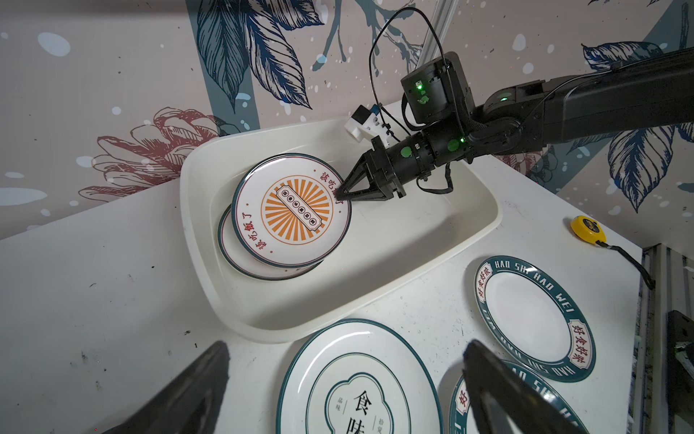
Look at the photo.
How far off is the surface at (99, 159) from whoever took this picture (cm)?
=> 36.4
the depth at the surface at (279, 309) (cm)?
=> 32.7
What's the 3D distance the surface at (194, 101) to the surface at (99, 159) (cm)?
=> 15.8
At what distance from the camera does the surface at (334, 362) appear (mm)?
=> 297
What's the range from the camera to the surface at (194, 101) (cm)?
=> 41.1
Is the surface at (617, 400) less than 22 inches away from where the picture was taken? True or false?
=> True.
